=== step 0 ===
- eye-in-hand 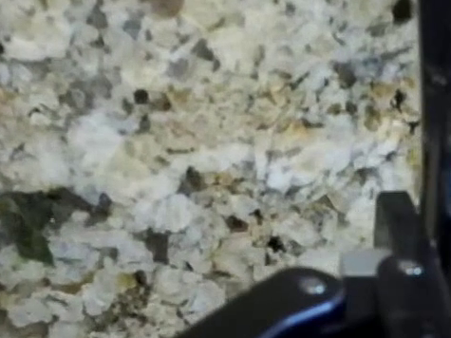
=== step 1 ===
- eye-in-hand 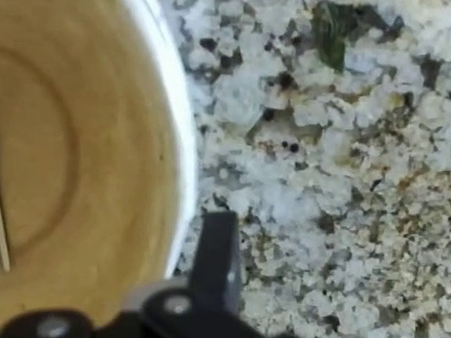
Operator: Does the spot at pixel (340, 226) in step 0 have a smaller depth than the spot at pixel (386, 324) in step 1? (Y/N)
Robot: Y.
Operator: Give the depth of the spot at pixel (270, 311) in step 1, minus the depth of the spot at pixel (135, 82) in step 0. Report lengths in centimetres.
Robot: 9.3
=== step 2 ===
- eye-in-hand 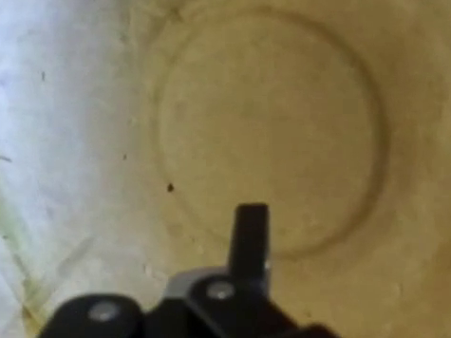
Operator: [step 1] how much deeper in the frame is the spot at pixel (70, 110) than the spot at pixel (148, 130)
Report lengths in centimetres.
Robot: 5.2
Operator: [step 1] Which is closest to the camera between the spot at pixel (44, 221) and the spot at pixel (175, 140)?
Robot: spot at pixel (175, 140)
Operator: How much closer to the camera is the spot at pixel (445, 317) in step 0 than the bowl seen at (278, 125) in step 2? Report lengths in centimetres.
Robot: 13.6
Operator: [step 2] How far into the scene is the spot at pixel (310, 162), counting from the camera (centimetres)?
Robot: 23.4
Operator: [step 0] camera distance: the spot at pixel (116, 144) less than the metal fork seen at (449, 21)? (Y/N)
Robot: N.
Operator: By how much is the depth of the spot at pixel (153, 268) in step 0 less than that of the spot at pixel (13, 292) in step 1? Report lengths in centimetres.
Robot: 5.0
